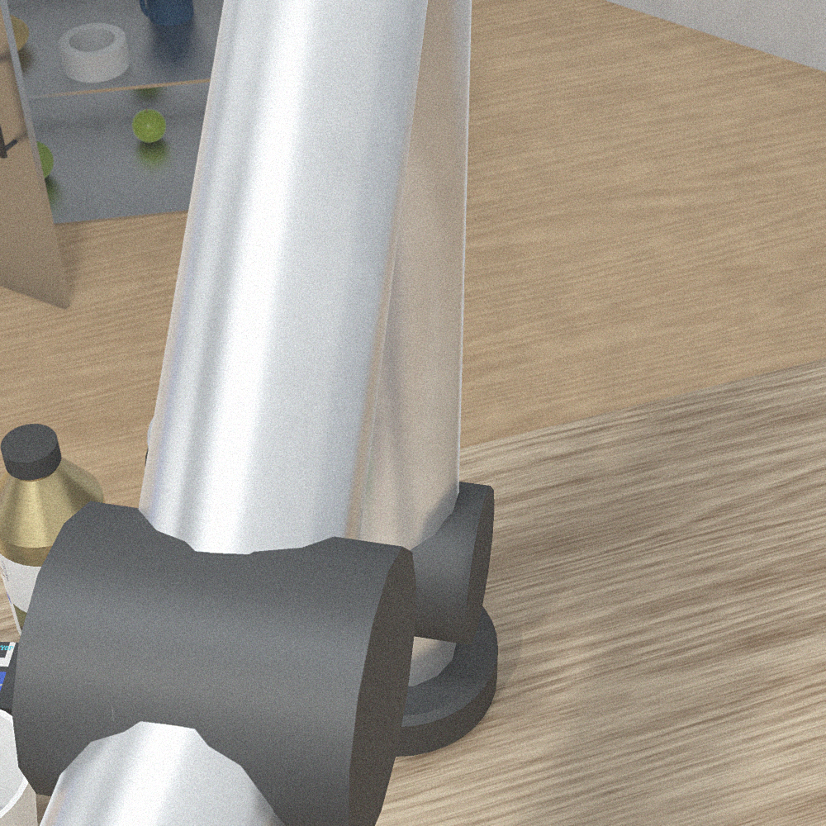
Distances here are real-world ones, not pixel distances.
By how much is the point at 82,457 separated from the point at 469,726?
1591mm

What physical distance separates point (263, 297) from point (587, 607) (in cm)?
54.7

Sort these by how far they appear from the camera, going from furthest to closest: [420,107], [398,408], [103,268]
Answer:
[103,268] > [398,408] > [420,107]

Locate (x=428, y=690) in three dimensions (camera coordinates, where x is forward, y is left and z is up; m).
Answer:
(0.874, -0.008, -0.151)

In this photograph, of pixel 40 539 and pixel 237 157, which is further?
pixel 40 539

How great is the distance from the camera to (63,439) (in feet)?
7.924

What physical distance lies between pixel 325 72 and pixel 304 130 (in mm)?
20

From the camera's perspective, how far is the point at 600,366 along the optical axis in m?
2.514

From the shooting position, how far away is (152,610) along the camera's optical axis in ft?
1.383

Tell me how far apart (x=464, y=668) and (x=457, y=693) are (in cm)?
1.7

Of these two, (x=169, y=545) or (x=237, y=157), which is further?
(x=237, y=157)

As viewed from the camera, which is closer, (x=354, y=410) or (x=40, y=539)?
(x=354, y=410)

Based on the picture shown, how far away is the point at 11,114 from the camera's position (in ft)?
7.860

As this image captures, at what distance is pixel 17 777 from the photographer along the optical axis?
824 millimetres

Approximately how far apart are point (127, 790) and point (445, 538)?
40.9cm

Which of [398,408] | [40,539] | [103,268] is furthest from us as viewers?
[103,268]

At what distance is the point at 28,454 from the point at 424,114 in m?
0.311

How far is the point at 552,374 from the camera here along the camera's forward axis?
250.2cm

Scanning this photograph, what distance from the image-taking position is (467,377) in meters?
2.501

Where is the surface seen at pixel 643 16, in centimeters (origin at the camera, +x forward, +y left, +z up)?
(331.5, -47.6, 82.1)

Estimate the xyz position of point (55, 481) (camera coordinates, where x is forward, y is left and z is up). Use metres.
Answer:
(0.858, 0.191, -0.037)

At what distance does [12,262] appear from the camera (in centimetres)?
262.7

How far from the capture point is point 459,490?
0.828 metres
